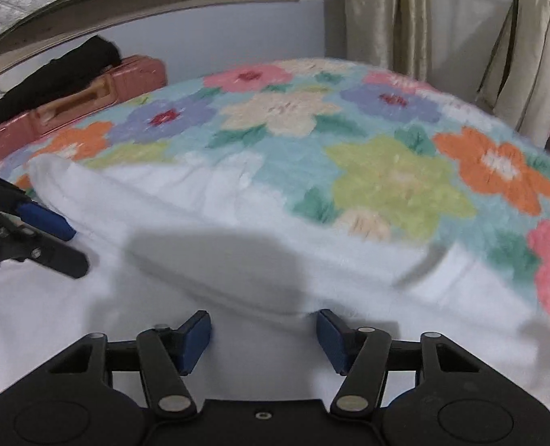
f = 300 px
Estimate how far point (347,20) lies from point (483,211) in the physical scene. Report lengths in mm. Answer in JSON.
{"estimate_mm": 845}

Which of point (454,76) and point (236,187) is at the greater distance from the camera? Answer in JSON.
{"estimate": "point (454,76)"}

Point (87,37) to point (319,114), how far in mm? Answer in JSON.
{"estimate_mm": 722}

